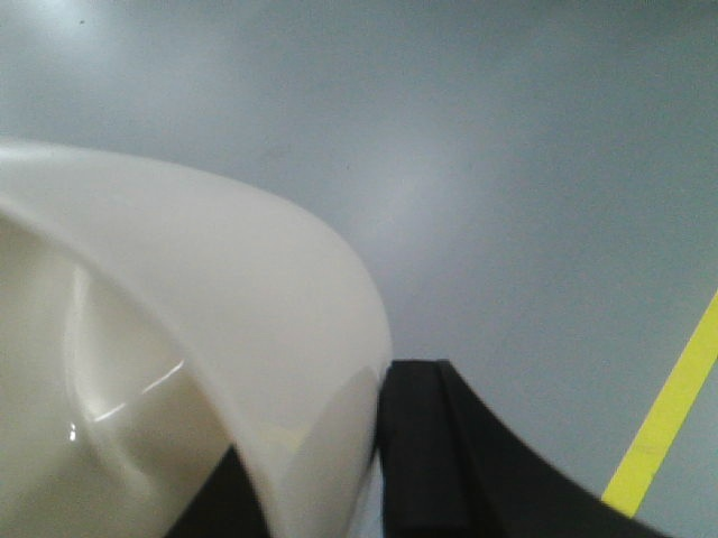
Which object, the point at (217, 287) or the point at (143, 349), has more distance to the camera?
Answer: The point at (143, 349)
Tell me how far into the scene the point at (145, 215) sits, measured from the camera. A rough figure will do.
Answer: About 5 inches
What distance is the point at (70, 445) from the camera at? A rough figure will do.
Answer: About 6 inches
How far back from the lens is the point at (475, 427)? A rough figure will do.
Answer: About 4 inches
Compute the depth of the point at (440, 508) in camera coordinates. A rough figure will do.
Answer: About 3 inches
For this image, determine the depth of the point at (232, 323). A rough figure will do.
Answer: About 4 inches
